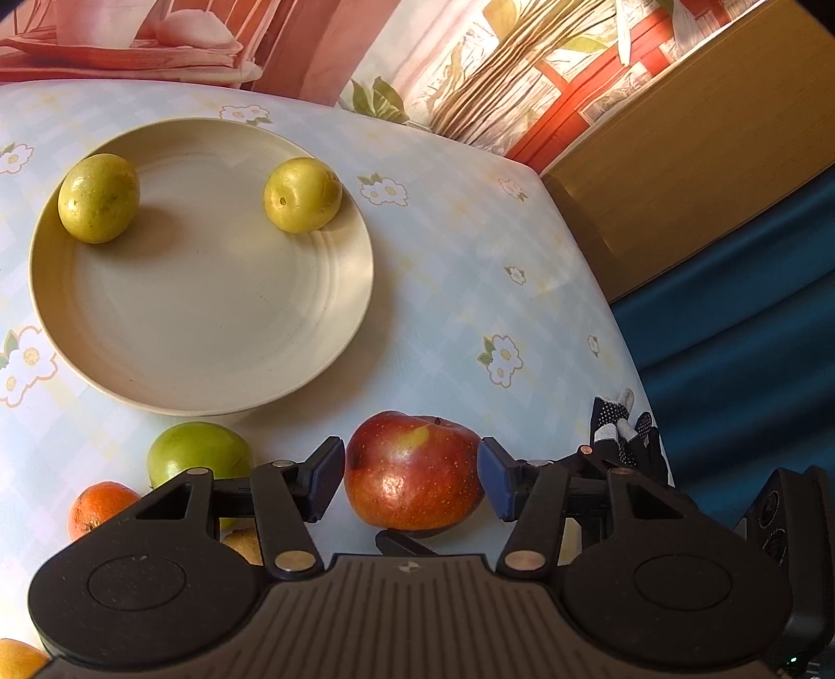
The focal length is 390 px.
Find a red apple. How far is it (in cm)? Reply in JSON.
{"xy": [410, 468], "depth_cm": 14.6}
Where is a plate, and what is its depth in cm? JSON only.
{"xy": [207, 309], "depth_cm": 18.3}
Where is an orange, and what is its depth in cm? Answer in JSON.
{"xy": [103, 501], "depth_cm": 10.5}
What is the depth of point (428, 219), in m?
0.313
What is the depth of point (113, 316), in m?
0.152
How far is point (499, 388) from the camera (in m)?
0.276
